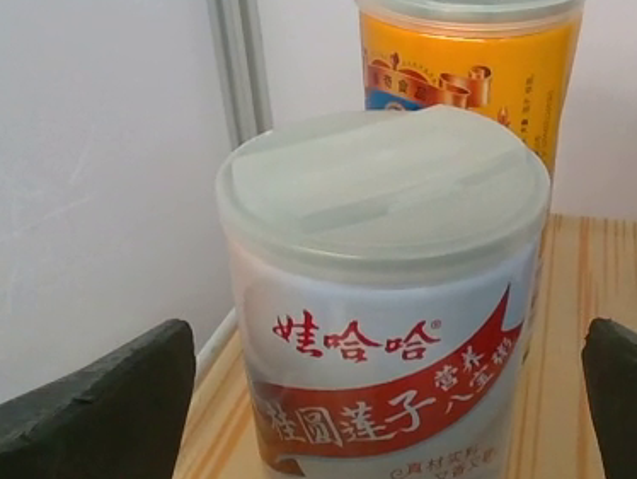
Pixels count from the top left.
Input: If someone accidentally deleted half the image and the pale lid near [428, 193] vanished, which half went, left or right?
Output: Right
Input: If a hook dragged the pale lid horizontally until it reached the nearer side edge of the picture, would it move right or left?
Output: Right
